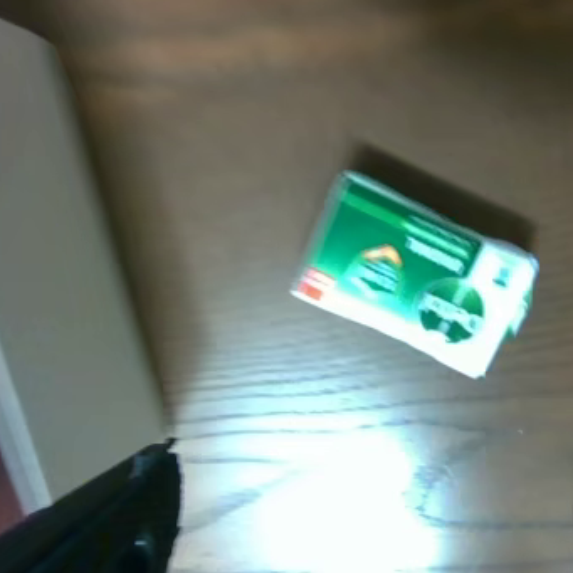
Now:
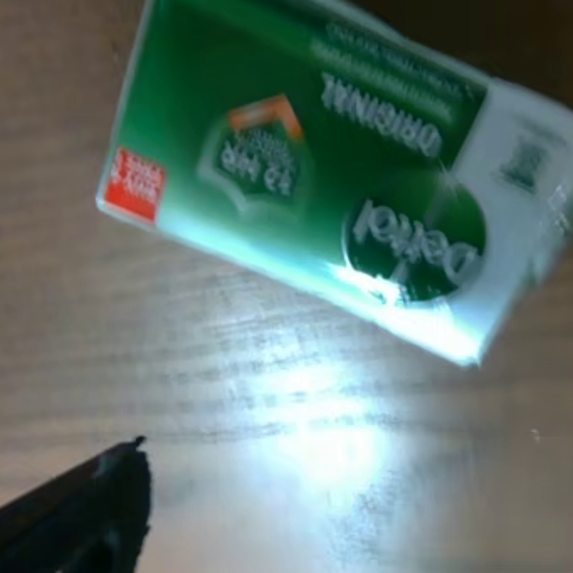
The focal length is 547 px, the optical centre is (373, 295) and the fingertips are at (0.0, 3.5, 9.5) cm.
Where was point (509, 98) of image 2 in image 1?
[493, 246]
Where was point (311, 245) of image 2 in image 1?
[402, 314]
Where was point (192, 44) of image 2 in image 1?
[349, 223]
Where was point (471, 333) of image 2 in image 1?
[480, 362]
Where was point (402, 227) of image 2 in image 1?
[444, 306]
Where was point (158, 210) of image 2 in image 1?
[324, 296]
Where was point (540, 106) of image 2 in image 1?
[507, 249]
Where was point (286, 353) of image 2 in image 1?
[377, 379]
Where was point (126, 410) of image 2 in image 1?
[280, 415]
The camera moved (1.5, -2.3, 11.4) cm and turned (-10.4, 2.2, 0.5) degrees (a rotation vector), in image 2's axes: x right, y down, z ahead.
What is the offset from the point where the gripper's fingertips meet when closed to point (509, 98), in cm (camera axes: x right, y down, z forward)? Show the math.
In image 1: (493, 246)
Lens distortion: small
Without the rotation = (493, 246) rotated by (10.4, -2.2, -0.5) degrees = (474, 143)
Parallax in y = 143 - 98 = 45 px
Pixels from centre = 143 - 295 = -152 px
Depth = (focal length * move down - pixels from centre * move ahead) / parallax = (547 * (-2.3) - (-152) * 11.4) / 45 = (-1258.1 - (-1732.8)) / 45 = 474.7 / 45 = 10.5 cm
Right of the camera = (x - centre x) * depth / focal length = (509 - 373) * 10.5 / 547 = 2.6 cm
Down from the camera = (y - centre y) * depth / focal length = (98 - 295) * 10.5 / 547 = -3.8 cm
Offset = (right, down, depth) - fingertips = (2.6, -3.8, 10.5) - (0.0, 3.5, 9.5) = (2.6, -7.3, 1.0) cm
Between the fingers? no
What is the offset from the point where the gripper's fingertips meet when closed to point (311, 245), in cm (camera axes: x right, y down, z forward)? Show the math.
In image 1: (402, 314)
Lens distortion: small
Without the rotation = (402, 314) rotated by (10.4, -2.2, -0.5) degrees = (381, 214)
Parallax in x = 381 - 311 = 70 px
Pixels from centre = 381 - 373 = 8 px
Depth = (focal length * move right - pixels from centre * move ahead) / parallax = (547 * 1.5 - 8 * 11.4) / 70 = (820.5 - 91.2) / 70 = 729.3 / 70 = 10.4 cm
Right of the camera = (x - centre x) * depth / focal length = (311 - 373) * 10.4 / 547 = -1.2 cm
Down from the camera = (y - centre y) * depth / focal length = (245 - 295) * 10.4 / 547 = -1.0 cm
Offset = (right, down, depth) - fingertips = (-1.2, -1.0, 10.4) - (0.0, 3.5, 9.5) = (-1.2, -4.5, 0.9) cm
Between the fingers? no
